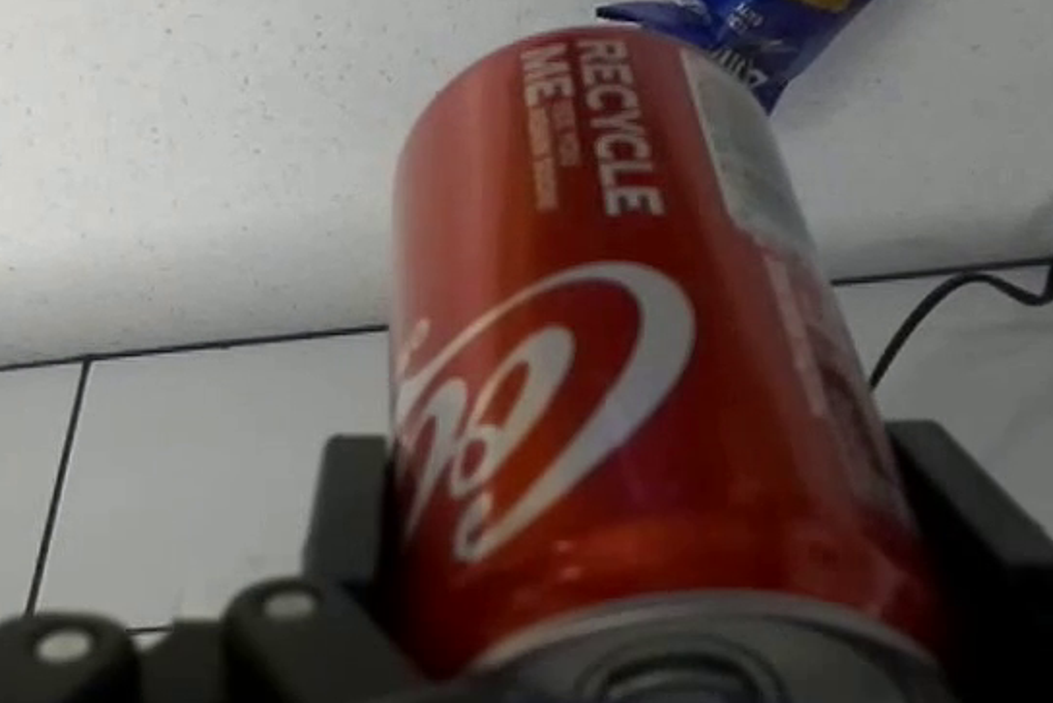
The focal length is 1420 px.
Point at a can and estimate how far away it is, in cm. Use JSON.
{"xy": [662, 560], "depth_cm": 11.8}
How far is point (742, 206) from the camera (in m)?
0.158
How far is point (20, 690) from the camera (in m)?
0.110
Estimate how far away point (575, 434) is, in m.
0.129
